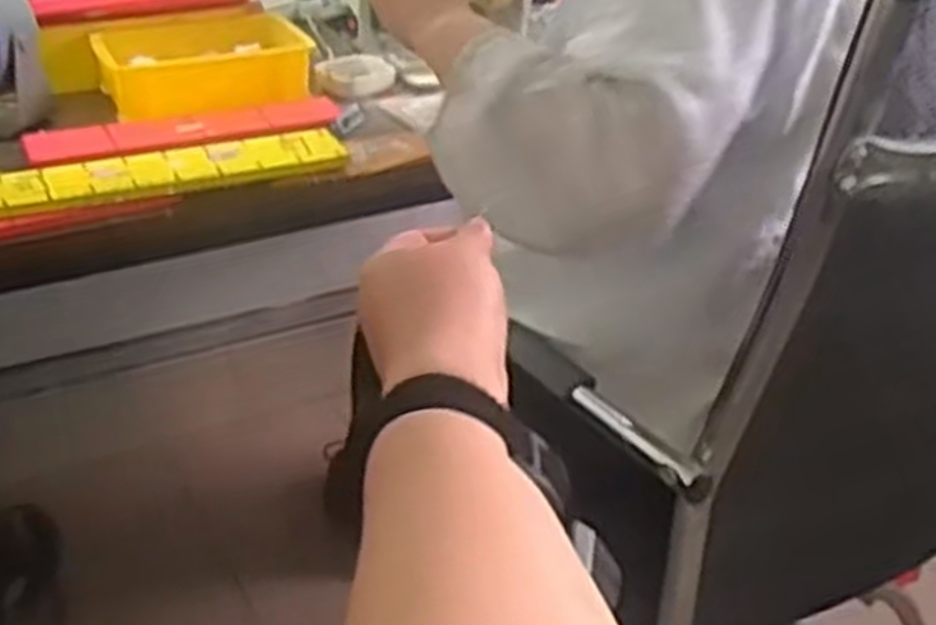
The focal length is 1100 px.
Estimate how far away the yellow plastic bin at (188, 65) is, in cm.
130.5
